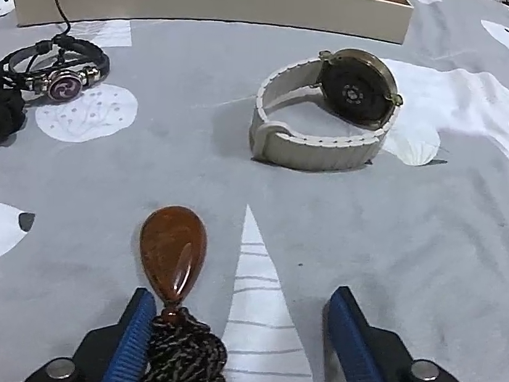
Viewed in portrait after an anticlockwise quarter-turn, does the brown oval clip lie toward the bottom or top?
bottom
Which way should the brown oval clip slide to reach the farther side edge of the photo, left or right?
right
